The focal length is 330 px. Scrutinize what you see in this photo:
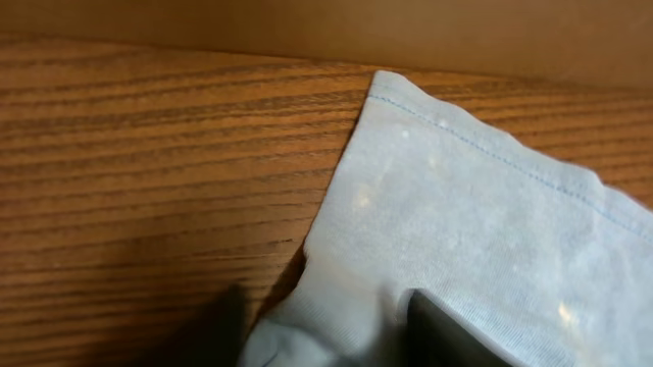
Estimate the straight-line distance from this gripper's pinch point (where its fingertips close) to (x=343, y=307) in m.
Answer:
0.016

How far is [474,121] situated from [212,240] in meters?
0.124

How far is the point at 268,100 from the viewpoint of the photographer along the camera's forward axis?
0.446 feet

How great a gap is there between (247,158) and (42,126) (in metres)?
0.069

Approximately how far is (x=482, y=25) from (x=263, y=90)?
94 mm

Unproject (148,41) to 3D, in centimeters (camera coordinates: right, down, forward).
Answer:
(-7.1, -5.7, 13.1)

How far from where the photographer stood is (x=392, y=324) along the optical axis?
11.0 cm

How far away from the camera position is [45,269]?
9.7 cm

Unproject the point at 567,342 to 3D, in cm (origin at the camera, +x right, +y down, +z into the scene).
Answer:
(9.0, 5.9, 12.2)

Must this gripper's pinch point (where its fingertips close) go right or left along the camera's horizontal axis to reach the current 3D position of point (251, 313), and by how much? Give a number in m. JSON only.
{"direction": "left", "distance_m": 0.023}

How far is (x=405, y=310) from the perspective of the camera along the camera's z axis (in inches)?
4.44

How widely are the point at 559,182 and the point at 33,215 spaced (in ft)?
0.670

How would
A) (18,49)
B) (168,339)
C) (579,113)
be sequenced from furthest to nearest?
(579,113) → (18,49) → (168,339)

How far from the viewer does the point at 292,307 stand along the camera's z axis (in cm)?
10.6

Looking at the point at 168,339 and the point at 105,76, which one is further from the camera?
the point at 105,76

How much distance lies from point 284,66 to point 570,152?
0.145 meters

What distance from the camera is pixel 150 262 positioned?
0.339ft

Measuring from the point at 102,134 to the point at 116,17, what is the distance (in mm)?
43

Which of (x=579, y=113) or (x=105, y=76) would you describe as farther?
(x=579, y=113)

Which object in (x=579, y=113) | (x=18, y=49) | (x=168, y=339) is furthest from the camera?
(x=579, y=113)

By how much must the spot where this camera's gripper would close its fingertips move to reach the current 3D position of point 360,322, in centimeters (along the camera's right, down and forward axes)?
(1.2, 1.1, 1.2)

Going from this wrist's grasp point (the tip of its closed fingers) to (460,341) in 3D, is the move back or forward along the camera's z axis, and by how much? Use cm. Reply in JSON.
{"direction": "back", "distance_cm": 3.2}

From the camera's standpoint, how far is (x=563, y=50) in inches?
6.03

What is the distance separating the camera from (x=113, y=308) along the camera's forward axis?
3.78 inches

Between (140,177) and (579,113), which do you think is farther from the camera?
(579,113)

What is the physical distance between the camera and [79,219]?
0.104 meters

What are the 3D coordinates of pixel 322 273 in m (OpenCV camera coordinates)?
(-0.001, 0.030, 0.112)
